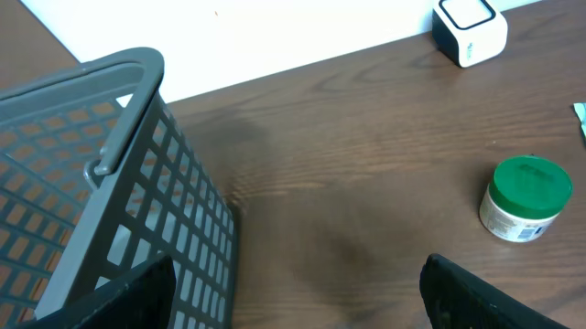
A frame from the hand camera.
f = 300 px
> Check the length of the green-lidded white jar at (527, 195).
About 0.097 m
